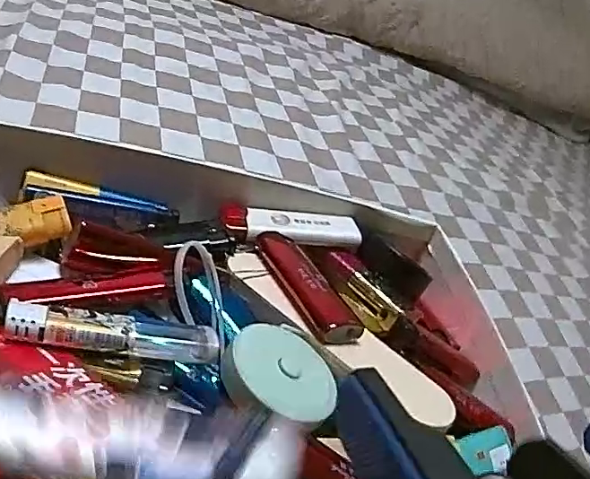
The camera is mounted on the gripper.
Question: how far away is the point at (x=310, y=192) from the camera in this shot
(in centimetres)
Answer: roughly 31.3 centimetres

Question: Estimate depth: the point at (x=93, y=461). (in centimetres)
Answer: roughly 13.8 centimetres

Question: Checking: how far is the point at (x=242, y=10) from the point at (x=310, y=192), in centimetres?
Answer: roughly 65.9 centimetres

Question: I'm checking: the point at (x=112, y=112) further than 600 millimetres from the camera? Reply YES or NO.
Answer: NO

